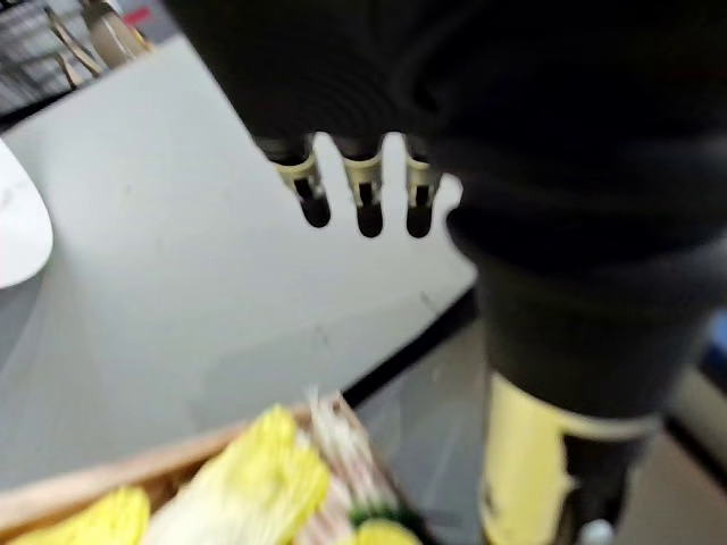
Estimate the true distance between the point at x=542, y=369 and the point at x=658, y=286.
The distance is about 3 centimetres.
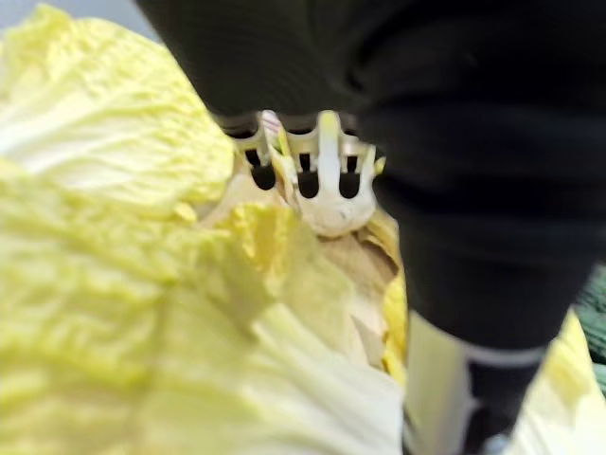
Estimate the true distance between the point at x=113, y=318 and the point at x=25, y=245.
The distance is about 6 centimetres.
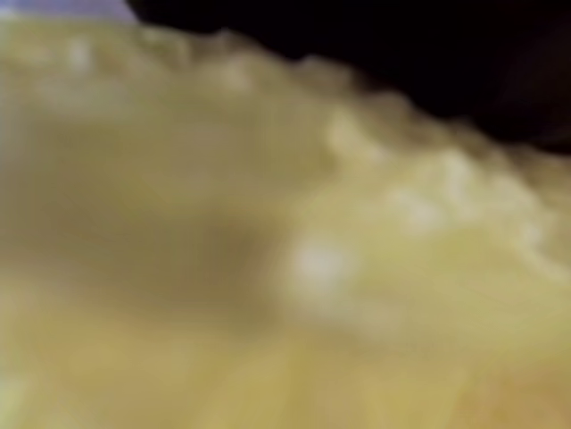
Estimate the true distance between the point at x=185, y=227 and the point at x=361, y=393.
The distance is about 10 centimetres.
